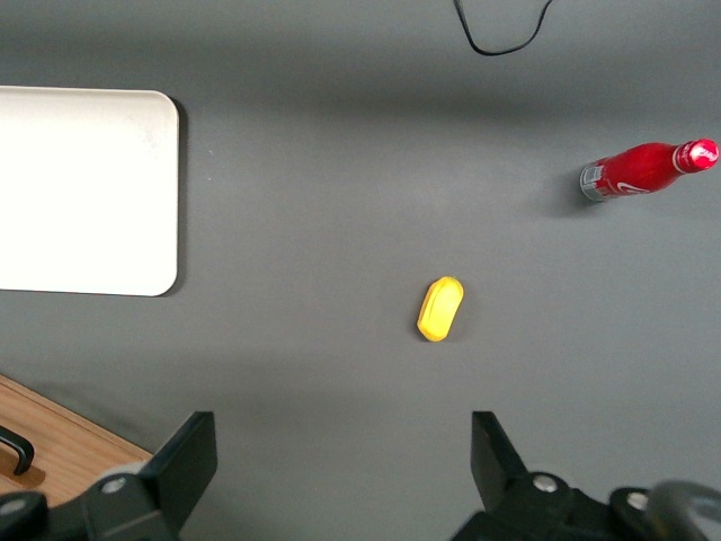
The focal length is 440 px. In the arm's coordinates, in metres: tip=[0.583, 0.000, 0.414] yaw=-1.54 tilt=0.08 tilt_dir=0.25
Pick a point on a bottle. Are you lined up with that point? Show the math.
Bottle: pixel (647, 168)
Going straight down, the gripper lands at: (365, 295)
Offset right in the image ≈ 0.287 m
Offset up in the image ≈ 0.136 m
Image right, in the arm's axes = (cos(yaw), sin(yaw)) = (cos(-1.54), sin(-1.54)) = (0.031, -1.000)
Image up, in the arm's axes = (-sin(yaw), cos(yaw)) = (1.000, 0.031)
Move = offset right · image right + offset up · image up = 0.287 · (0.031, -1.000) + 0.136 · (1.000, 0.031) = (0.145, -0.283) m
Target = tip + move = (0.583, 0.000) + (0.145, -0.283) = (0.728, -0.283) m
Length of the move = √(0.145² + (-0.283)²) = 0.318 m
Lined up (within 0.02 m)? 0.318 ≥ 0.02, so no
